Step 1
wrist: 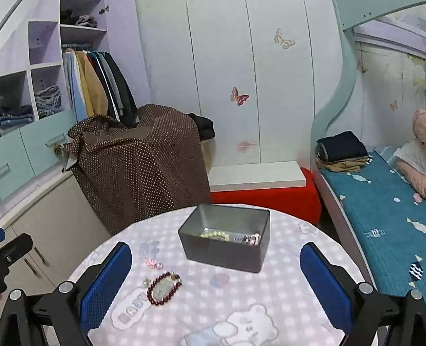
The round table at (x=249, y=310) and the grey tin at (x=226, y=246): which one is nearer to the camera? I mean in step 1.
round table
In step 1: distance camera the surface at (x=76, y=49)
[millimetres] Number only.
1057
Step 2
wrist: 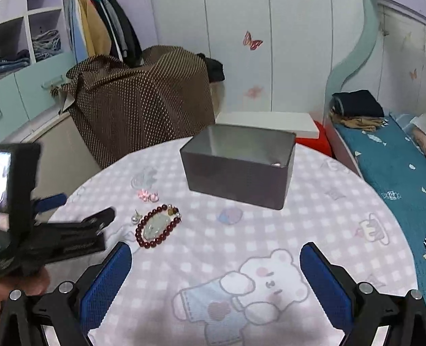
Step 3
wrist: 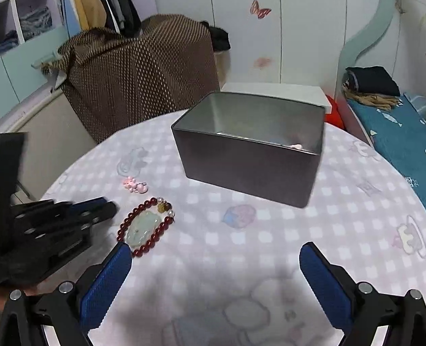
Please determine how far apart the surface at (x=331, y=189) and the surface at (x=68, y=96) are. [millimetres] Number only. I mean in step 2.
1012
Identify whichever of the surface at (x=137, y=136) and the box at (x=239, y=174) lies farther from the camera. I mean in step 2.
surface at (x=137, y=136)
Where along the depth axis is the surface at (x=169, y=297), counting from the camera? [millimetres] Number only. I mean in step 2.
184
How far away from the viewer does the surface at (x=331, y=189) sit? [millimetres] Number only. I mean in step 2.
276
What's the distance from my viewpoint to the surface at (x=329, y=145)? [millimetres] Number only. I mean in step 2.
1075
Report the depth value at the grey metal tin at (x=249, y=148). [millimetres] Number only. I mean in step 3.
173
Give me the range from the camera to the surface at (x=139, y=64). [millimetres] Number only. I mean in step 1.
1278
